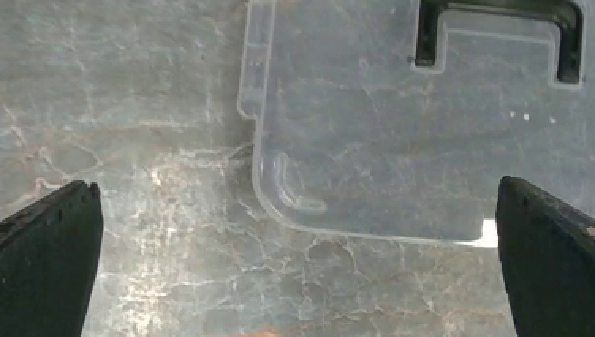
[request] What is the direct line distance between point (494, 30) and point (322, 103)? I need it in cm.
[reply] 8.9 cm
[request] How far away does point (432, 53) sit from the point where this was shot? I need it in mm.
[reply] 314 mm
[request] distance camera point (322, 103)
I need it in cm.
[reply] 33.7 cm
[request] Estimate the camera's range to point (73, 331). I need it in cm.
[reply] 13.3 cm
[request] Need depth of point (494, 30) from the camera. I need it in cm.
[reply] 31.4 cm
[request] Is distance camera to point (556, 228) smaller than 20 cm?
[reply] Yes
